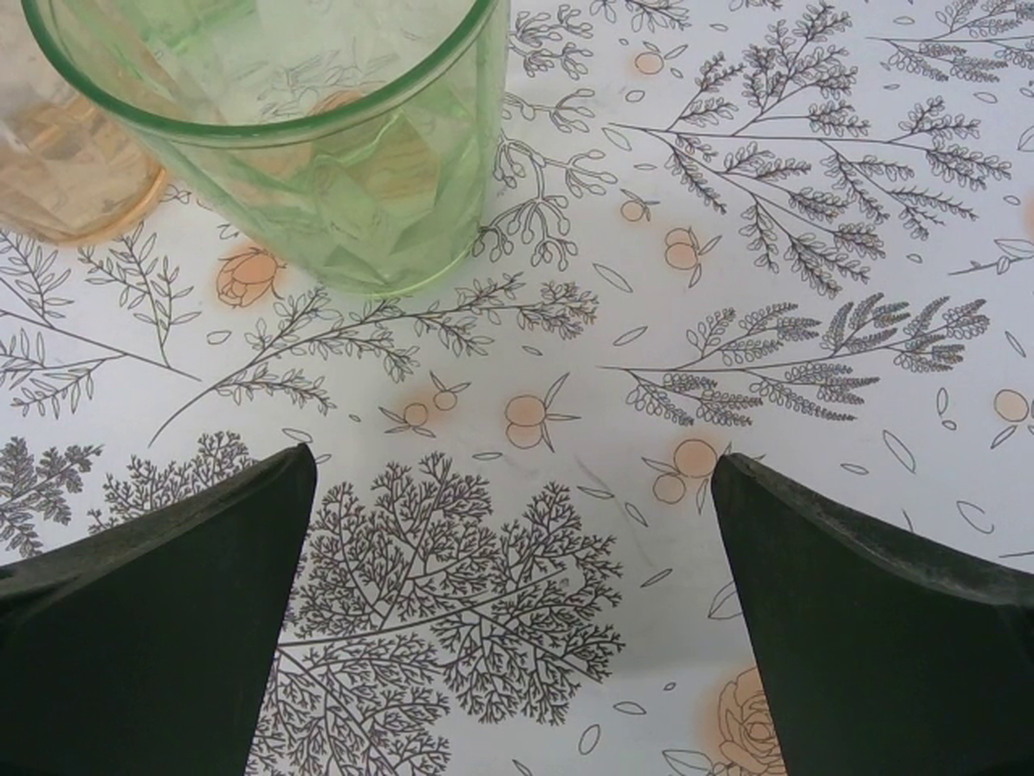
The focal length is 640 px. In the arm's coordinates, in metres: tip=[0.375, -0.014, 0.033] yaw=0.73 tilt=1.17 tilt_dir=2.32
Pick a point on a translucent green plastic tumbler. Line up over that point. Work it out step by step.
Translucent green plastic tumbler: pixel (332, 122)
Spot straight below the gripper: (516, 482)
Error right in the picture ≈ -0.025 m
Error up in the picture ≈ 0.041 m
Picture right, in the arm's axes = (cos(yaw), sin(yaw)) = (cos(0.73), sin(0.73)) = (0.745, 0.667)
Picture up, in the arm's axes = (-sin(yaw), cos(yaw)) = (-0.667, 0.745)
Move = error right × picture right + error up × picture up = -0.025 × (0.745, 0.667) + 0.041 × (-0.667, 0.745) = (-0.046, 0.014) m
Target = tip + move = (0.375, -0.014) + (-0.046, 0.014) = (0.329, 0.000) m
Length of the move = √((-0.046)² + 0.014²) = 0.048 m
Lined up already (within 0.02 m)? 0.048 ≥ 0.02, so no
